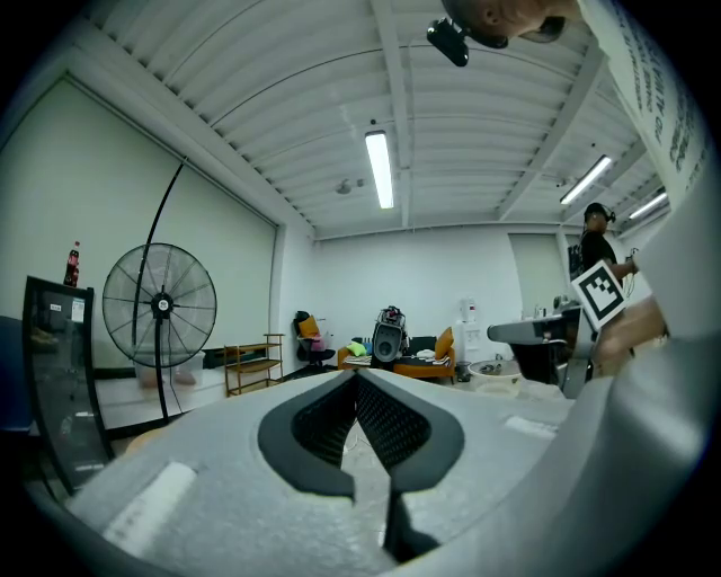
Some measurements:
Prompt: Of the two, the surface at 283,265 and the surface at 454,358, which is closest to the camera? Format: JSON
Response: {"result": "surface at 454,358"}

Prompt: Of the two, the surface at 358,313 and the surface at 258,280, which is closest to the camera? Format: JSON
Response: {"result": "surface at 258,280"}

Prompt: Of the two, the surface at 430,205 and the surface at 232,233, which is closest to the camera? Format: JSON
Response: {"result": "surface at 232,233"}

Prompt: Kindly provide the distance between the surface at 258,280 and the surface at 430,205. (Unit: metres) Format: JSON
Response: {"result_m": 3.10}

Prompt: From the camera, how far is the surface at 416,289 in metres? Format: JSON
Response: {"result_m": 2.99}

